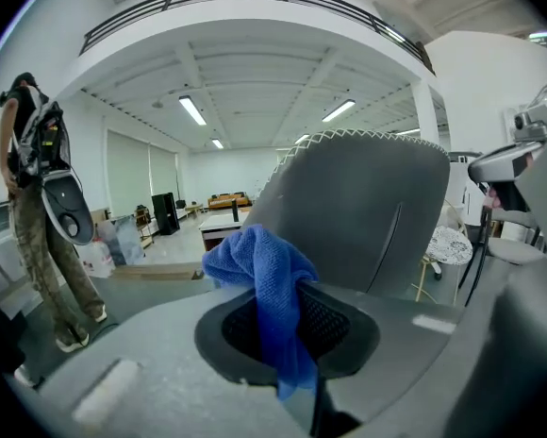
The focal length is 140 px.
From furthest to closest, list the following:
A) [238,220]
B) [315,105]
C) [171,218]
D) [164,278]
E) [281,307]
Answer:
[171,218], [315,105], [164,278], [238,220], [281,307]

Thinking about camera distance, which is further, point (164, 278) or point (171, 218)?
point (171, 218)

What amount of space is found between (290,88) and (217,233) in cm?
294.8

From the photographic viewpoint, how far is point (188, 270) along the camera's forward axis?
1511 mm

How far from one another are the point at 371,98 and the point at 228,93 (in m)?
3.11

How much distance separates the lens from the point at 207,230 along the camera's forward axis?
1.09 meters

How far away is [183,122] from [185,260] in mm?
3472

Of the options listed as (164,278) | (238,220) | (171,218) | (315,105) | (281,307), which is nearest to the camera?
(281,307)

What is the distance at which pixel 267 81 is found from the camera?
6.205 feet

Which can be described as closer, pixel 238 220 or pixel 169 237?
pixel 238 220

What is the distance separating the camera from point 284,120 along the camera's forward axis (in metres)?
3.65

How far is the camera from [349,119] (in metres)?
3.42

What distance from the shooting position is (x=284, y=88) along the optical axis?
212.9cm

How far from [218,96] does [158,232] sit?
11.990ft

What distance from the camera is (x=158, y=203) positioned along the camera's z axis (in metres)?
3.09

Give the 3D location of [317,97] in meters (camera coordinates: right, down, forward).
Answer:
(0.945, -2.662, 2.441)

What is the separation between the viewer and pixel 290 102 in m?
2.68

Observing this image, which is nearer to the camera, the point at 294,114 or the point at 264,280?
the point at 264,280

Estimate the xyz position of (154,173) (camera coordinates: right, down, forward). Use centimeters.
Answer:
(-356.7, -131.6, 343.6)

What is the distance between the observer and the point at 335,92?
85.41 inches

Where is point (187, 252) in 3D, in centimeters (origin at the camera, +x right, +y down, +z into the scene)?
(-156.6, 61.9, 236.2)

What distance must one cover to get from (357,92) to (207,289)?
406.7 centimetres

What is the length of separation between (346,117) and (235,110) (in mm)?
3165
